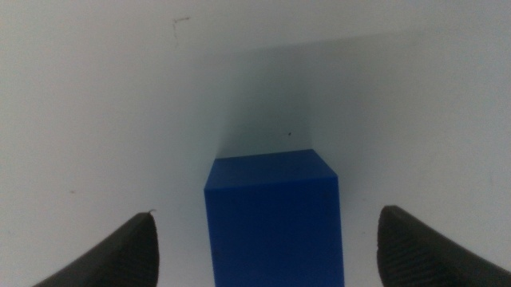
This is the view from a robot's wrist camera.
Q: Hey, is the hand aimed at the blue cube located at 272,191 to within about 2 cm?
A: yes
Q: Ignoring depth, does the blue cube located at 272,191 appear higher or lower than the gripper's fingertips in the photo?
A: higher
